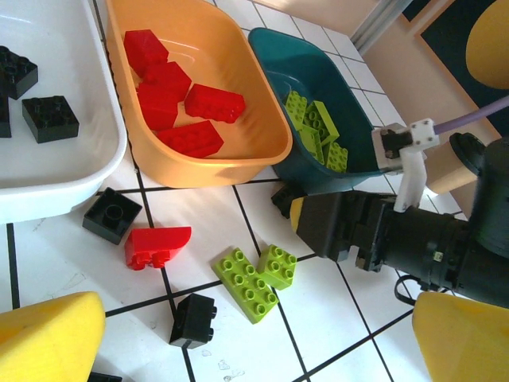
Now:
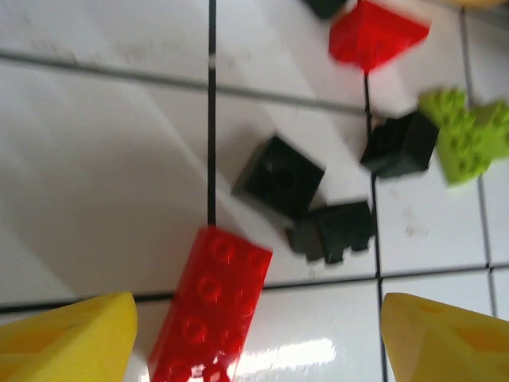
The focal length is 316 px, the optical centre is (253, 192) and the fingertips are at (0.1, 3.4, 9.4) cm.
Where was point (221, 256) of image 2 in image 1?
out of view
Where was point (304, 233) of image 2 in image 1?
out of view
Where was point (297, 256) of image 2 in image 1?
out of view
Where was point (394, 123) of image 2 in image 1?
[183, 306]
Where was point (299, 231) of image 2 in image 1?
out of view
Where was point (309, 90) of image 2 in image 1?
[114, 301]
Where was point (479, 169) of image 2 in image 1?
[271, 305]
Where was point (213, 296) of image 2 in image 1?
out of view
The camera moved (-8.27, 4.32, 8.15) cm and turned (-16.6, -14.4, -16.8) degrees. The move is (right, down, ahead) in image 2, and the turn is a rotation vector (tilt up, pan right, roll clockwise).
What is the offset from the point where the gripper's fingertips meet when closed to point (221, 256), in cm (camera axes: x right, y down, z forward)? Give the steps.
Same point in image 1: out of view, so can't triangulate
Depth ≈ 12.8 cm
Right of the camera = (x - centre x) × depth / focal length = (221 - 253) × 12.8 / 316 = -1.3 cm
Down from the camera = (y - centre y) × depth / focal length = (256 - 192) × 12.8 / 316 = 2.6 cm
From the fingertips = (right, down, depth) - fingertips = (-1.3, 2.6, 12.8) - (0.1, 3.4, 9.4) = (-1.4, -0.8, 3.4) cm
If I closed now, would that point be between the fingertips? no
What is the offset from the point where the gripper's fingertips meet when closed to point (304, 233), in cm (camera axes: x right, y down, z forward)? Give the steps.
Same point in image 1: out of view, so can't triangulate
Depth ≈ 14.7 cm
Right of the camera = (x - centre x) × depth / focal length = (304 - 253) × 14.7 / 316 = 2.4 cm
Down from the camera = (y - centre y) × depth / focal length = (233 - 192) × 14.7 / 316 = 1.9 cm
From the fingertips = (right, down, depth) - fingertips = (2.4, 1.9, 14.7) - (0.1, 3.4, 9.4) = (2.3, -1.5, 5.3) cm
If I closed now, would that point be between the fingertips? no
